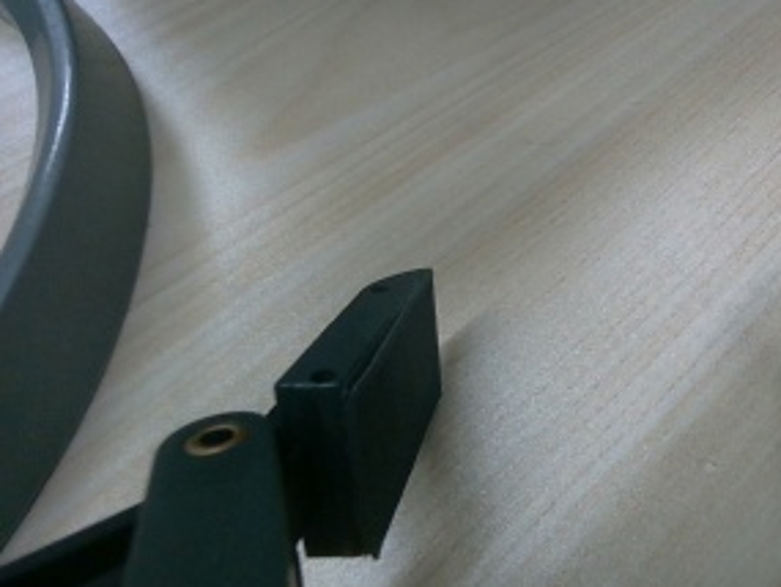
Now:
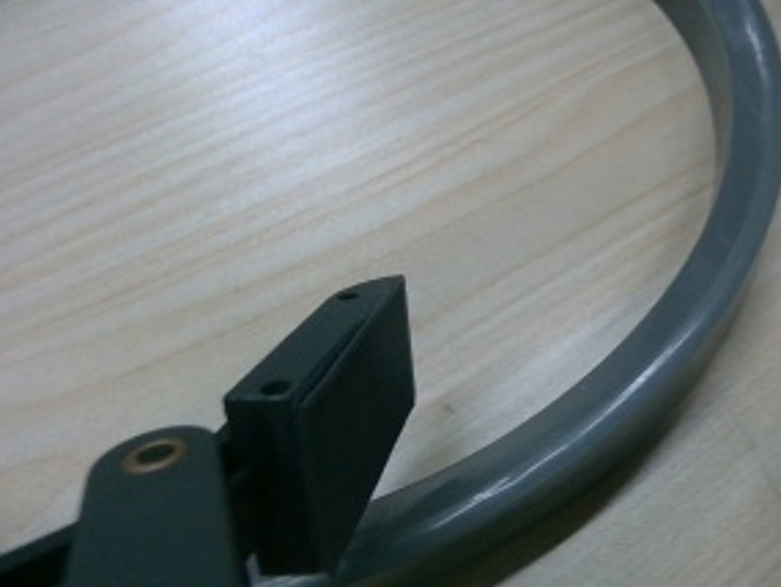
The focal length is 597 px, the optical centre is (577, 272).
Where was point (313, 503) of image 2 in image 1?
on the gripper
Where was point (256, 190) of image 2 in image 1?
out of view
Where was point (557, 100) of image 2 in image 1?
out of view
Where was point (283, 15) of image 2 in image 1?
out of view
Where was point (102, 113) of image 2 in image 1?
out of view
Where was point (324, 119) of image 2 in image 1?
out of view
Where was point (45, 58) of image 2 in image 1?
out of view
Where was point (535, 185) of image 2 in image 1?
out of view
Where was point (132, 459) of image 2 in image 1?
on the gripper
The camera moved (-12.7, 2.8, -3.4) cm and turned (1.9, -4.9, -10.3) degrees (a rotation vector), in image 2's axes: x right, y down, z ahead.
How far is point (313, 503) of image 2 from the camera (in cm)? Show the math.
Same point in image 1: it moves with the camera, so can't triangulate
Estimated depth ~ 6.5 cm
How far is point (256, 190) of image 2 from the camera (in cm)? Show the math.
Same point in image 1: out of view, so can't triangulate
Estimated depth ~ 14.5 cm
